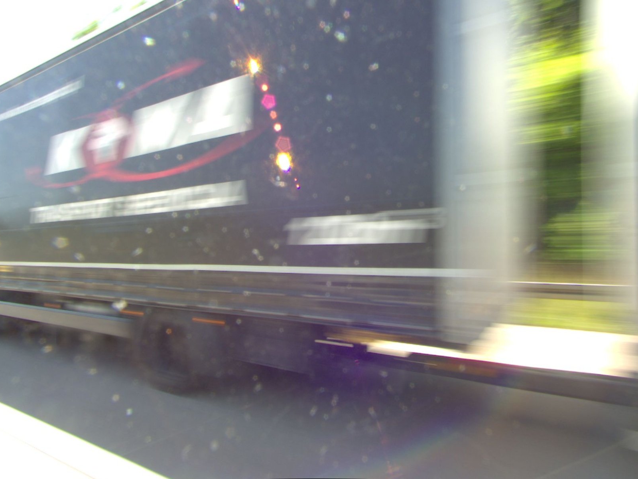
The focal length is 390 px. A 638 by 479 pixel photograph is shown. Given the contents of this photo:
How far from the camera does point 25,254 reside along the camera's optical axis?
5.82 metres

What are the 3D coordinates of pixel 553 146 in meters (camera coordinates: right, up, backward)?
(6.51, 2.48, -10.98)

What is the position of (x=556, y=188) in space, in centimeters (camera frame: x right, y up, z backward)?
(663, 136, -1101)

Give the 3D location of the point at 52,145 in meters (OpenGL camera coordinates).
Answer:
(-3.53, 1.20, -5.18)

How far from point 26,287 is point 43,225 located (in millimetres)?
943

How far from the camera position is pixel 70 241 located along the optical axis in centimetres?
491

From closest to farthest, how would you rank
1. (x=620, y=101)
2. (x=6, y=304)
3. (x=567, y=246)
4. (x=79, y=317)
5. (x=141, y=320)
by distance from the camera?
(x=620, y=101) < (x=141, y=320) < (x=79, y=317) < (x=6, y=304) < (x=567, y=246)

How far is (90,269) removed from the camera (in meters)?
4.79

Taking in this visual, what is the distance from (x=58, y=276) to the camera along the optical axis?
5.05 metres

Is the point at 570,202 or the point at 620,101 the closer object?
the point at 620,101

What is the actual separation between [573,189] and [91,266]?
37.6 ft

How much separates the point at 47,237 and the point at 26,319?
146cm

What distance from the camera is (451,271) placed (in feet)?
7.91

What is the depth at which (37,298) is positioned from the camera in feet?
17.8

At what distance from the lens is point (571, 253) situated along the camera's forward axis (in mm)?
10160

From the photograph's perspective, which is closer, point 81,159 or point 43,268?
point 81,159

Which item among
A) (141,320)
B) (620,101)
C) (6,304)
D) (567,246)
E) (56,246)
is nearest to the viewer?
(620,101)

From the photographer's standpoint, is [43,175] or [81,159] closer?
[81,159]

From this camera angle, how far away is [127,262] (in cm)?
431

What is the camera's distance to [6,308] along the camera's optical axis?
19.8 ft

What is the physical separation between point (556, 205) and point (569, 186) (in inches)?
24.0

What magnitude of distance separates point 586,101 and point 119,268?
4.46 metres

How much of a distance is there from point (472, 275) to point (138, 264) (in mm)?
3396
